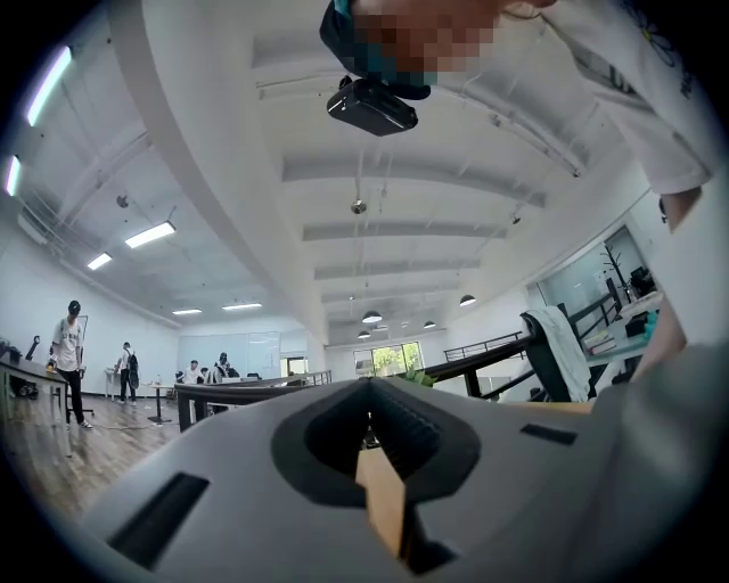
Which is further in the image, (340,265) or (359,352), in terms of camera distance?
(359,352)

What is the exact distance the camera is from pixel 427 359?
6.55m

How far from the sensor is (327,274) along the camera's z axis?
464.7 cm

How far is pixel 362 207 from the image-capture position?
6.372 feet

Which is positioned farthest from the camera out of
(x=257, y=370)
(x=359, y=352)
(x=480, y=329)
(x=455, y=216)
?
(x=359, y=352)

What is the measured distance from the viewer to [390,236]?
356.0 centimetres

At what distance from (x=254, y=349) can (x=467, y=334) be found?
293.55 inches

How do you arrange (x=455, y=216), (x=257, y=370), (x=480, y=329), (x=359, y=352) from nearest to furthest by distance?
(x=455, y=216) < (x=257, y=370) < (x=480, y=329) < (x=359, y=352)

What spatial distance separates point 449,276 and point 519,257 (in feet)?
7.66

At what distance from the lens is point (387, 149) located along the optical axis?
76.62 inches

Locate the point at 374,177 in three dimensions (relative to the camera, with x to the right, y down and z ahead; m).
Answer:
(0.122, -1.629, 2.178)

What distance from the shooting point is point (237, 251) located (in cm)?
128.4

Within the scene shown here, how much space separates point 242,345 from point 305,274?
3.35 m

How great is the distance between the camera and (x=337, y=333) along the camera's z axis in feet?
22.13

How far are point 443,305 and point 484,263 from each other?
2430 millimetres

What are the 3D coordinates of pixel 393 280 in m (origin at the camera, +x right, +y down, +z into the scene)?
(0.892, -0.348, 5.430)

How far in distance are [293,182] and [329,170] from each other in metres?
0.55

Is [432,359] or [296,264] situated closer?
[296,264]

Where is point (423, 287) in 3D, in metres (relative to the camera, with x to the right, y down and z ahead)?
(2.079, -0.147, 6.032)

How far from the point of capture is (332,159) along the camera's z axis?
2008mm

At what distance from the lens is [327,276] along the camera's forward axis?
15.223 feet

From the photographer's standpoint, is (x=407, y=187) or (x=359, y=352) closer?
(x=407, y=187)

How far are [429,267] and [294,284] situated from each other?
3.88 metres
